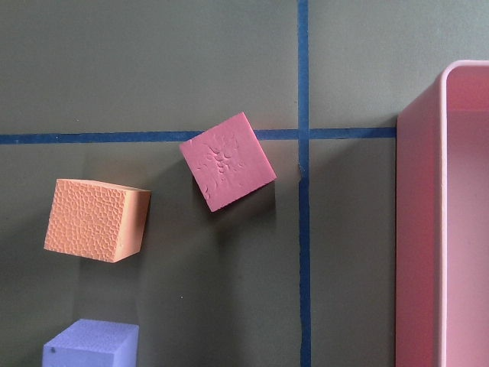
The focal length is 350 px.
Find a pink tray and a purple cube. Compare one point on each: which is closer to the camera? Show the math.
Pink tray: at (428, 230), depth ~ 25.8 cm
Purple cube: at (92, 345), depth ~ 30.0 cm
Compare the depths: 25.8 < 30.0
Closer: pink tray
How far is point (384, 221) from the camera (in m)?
0.337
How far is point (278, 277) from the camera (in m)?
0.341
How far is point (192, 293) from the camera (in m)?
0.345
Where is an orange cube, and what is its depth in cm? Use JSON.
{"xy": [95, 218], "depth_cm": 28.9}
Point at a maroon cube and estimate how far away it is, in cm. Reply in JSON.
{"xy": [228, 160], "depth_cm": 28.7}
